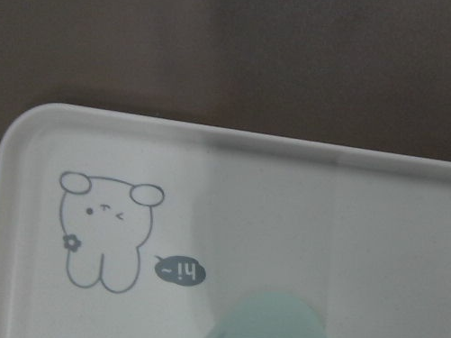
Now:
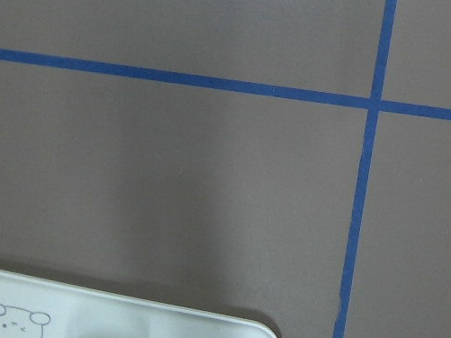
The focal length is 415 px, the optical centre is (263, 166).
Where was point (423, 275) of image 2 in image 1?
out of view
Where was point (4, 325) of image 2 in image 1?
[90, 211]
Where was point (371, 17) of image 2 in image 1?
out of view
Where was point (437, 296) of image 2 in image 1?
out of view
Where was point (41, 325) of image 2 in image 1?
[150, 208]
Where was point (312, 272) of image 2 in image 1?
out of view
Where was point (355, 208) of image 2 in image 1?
out of view
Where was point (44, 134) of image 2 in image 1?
out of view
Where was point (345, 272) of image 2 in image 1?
out of view
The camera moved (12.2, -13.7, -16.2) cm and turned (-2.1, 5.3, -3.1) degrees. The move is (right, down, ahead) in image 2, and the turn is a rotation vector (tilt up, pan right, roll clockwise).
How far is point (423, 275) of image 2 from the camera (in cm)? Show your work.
In image 1: out of view, so can't triangulate
Estimated depth ~ 38.9 cm
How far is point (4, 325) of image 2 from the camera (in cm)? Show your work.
In image 1: (90, 211)
Lens distortion: small
Corrected for the turn = (90, 211) rotated by (2.1, -5.3, 3.1) degrees = (42, 186)
Parallax in y = 186 - 325 = -139 px
Pixels from centre = 186 - 166 = 20 px
Depth = (focal length * move down - pixels from centre * move ahead) / parallax = (415 * (-13.7) - 20 * (-16.2)) / (-139) = (-5685.5 - (-324)) / (-139) = -5361.5 / (-139) = 38.6 cm
